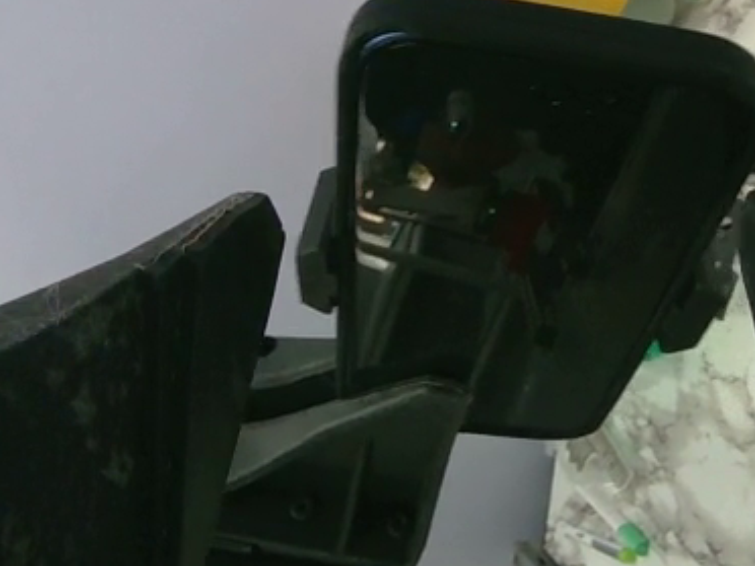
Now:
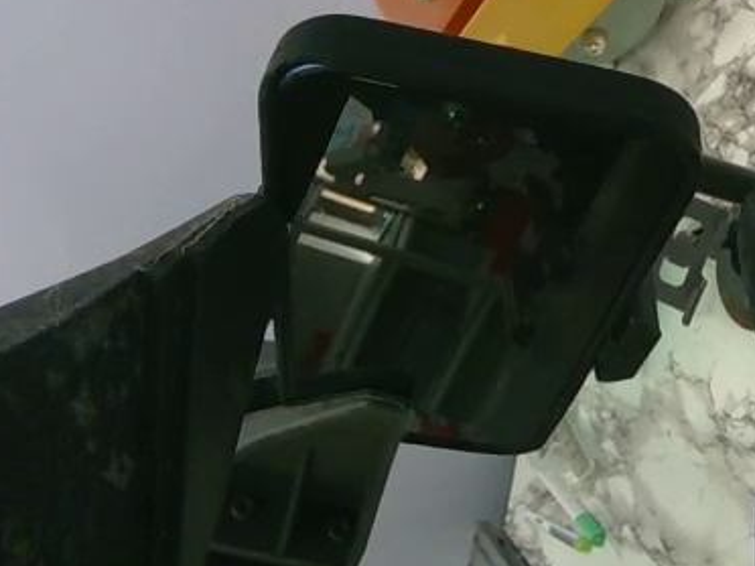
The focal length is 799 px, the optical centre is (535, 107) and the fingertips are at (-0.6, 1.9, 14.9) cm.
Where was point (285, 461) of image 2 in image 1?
[343, 455]
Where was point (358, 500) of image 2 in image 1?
[417, 492]
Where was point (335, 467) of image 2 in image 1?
[394, 459]
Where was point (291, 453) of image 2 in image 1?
[349, 446]
